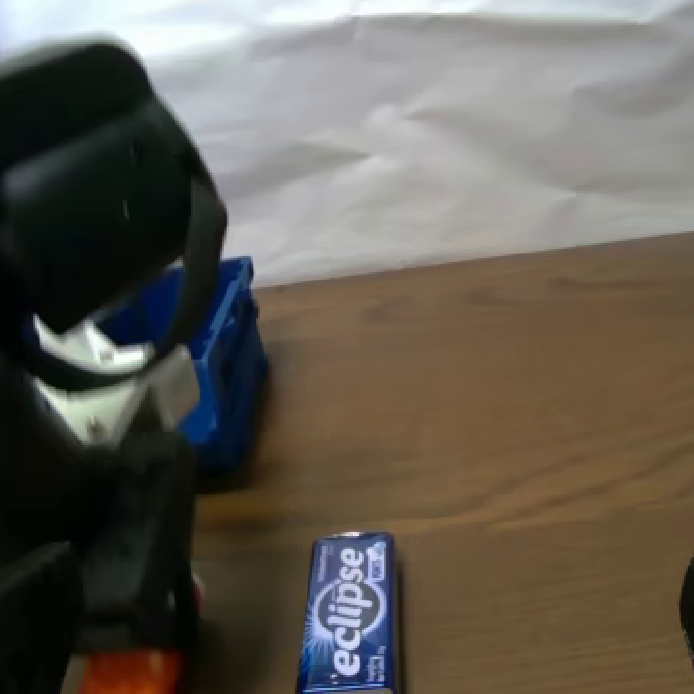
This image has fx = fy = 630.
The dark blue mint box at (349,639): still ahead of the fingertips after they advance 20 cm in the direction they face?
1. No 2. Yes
1.
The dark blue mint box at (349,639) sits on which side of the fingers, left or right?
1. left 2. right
1.
